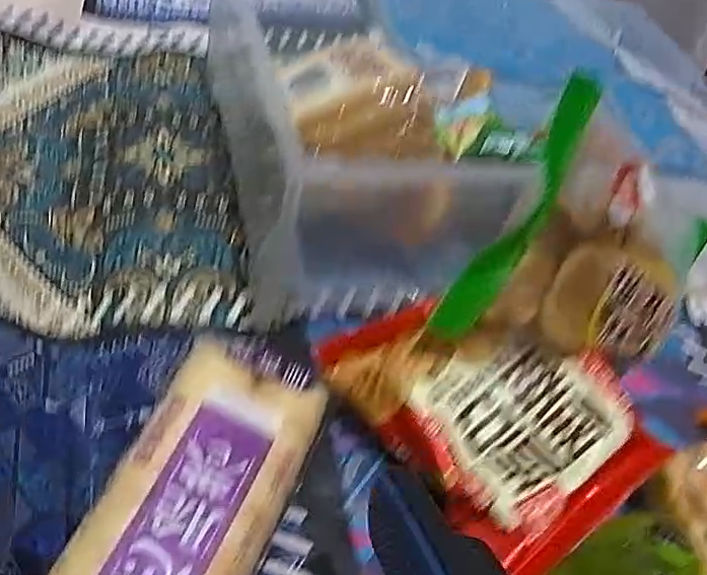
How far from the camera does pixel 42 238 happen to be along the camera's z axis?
8.75 inches

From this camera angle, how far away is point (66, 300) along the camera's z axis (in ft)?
0.682

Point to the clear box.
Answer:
[397,128]

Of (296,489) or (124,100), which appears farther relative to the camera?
(124,100)

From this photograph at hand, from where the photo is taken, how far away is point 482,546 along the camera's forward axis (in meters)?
0.091

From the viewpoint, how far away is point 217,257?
22.9 cm

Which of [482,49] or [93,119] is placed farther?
[482,49]

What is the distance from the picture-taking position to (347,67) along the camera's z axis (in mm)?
220

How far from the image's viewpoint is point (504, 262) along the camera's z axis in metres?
0.166

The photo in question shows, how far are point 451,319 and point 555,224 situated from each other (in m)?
0.039

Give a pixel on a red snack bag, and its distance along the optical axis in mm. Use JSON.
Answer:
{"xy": [518, 432], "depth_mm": 168}

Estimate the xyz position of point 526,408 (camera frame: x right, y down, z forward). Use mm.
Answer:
(51, 34, 174)

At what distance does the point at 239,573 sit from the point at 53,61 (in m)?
0.269

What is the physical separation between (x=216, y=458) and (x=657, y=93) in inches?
17.97

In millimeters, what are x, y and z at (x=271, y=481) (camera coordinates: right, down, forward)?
(-20, 50, 155)

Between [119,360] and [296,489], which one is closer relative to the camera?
[296,489]

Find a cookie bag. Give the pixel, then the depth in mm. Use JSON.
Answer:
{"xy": [579, 270], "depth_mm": 170}

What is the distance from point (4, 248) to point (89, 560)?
13.4 centimetres

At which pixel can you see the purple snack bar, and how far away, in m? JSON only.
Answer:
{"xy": [184, 523], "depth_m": 0.138}

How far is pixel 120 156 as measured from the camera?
251 millimetres

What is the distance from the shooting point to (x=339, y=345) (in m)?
0.183

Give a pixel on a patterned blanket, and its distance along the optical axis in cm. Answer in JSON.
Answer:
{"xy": [52, 189], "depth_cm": 24.0}
